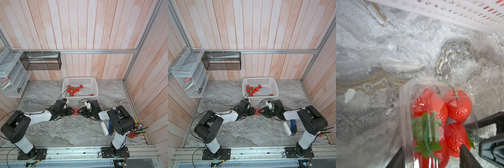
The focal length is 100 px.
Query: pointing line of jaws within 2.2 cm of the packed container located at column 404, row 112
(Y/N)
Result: N
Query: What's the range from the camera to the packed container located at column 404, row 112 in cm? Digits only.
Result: 11.8
